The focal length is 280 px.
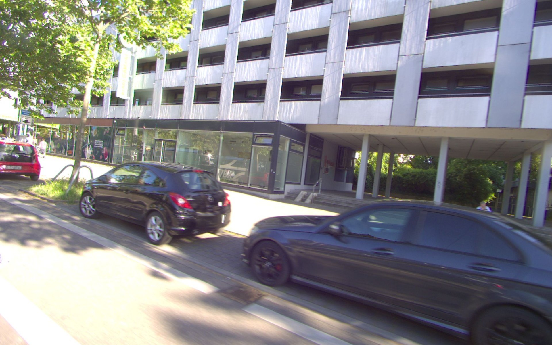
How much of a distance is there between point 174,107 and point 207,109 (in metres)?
3.83

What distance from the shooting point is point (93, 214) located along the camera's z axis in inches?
255

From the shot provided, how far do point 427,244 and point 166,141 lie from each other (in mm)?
19901

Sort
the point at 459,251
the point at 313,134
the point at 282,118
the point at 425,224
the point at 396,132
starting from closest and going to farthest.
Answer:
the point at 459,251 < the point at 425,224 < the point at 396,132 < the point at 282,118 < the point at 313,134

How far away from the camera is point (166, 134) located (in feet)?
77.0

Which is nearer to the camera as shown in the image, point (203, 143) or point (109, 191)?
point (109, 191)

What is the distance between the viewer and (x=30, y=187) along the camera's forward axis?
9031 mm

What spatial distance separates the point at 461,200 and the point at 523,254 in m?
28.2

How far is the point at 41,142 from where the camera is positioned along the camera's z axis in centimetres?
2623

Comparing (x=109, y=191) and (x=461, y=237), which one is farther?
(x=109, y=191)

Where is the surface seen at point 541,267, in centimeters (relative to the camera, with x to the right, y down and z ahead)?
(245, 78, 263)

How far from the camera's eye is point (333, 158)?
23149 millimetres

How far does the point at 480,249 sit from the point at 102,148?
2811 cm

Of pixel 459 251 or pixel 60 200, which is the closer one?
pixel 459 251

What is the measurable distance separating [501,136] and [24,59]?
2110 centimetres

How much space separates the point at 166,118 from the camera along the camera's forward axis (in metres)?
23.8

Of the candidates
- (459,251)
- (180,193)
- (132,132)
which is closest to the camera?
(459,251)

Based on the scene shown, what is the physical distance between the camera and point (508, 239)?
280cm

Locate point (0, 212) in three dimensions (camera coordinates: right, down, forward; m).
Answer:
(-5.87, 0.66, 6.02)

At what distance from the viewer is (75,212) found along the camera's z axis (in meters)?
6.85

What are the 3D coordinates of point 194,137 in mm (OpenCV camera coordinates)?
(-6105, -3014, 20898)

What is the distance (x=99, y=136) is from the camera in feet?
82.5

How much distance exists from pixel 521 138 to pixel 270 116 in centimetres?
1295
